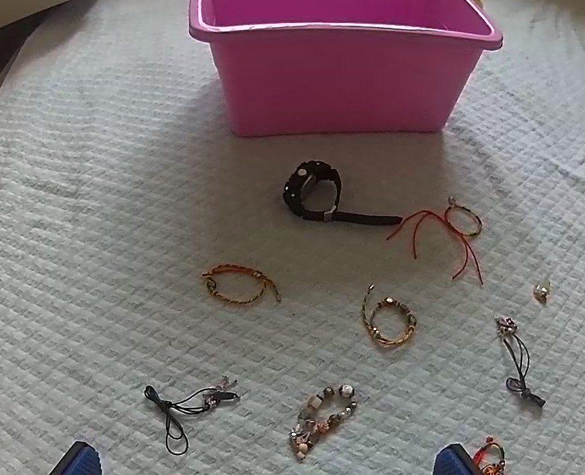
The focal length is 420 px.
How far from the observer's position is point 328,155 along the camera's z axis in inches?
21.29

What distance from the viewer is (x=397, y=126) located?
0.558 meters

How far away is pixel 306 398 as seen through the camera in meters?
0.375

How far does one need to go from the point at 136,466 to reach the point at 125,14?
35.15 inches

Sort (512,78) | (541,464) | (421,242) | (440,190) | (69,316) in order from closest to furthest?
(541,464)
(69,316)
(421,242)
(440,190)
(512,78)

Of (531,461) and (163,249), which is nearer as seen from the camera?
(531,461)

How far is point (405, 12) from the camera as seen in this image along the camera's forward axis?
601 mm

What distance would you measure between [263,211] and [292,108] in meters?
0.140

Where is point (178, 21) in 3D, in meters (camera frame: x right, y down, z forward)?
(-0.217, -0.455, 0.750)

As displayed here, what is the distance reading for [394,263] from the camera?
1.493 feet

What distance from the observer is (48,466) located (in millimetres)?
325

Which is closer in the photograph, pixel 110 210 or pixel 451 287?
pixel 451 287

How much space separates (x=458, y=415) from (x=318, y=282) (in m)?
0.202

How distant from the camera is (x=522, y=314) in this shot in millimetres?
424

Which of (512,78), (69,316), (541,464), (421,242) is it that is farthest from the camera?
(512,78)

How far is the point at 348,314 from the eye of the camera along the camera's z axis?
1.381 ft

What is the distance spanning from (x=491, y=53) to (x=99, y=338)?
0.845 meters

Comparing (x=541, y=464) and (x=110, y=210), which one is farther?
(x=110, y=210)

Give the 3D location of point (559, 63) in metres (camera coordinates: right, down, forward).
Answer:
(0.596, -0.432, 0.747)

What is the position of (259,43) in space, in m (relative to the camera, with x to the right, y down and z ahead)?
(-0.031, -0.209, 0.409)

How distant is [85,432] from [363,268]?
0.343m

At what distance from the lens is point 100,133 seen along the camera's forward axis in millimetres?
568

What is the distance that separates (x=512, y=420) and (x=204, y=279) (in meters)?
0.365
